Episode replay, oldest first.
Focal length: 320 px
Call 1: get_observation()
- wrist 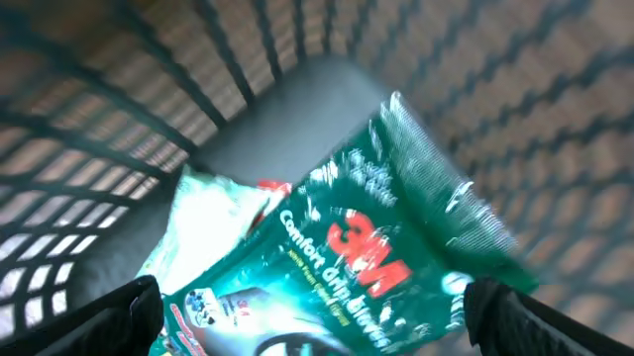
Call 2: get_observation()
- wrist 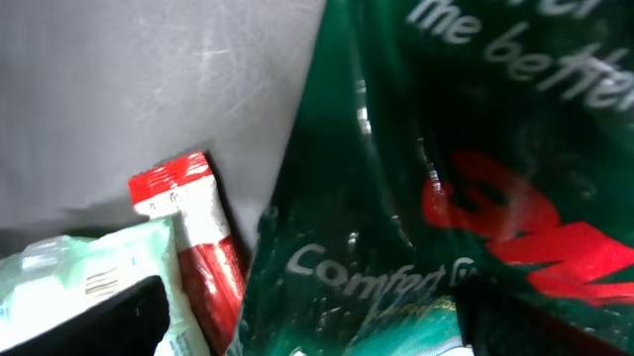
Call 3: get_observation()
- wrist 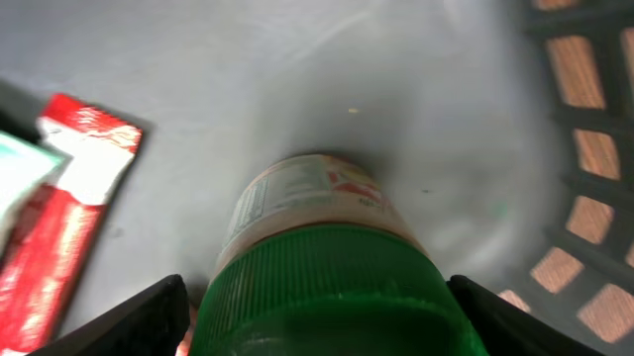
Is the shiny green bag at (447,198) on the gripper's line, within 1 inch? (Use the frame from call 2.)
No.

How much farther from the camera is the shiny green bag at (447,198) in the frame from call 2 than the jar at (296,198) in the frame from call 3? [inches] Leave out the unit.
1

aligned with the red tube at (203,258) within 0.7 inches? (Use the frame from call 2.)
No.

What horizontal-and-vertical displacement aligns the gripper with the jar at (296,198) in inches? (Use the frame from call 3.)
left 0 and up 1

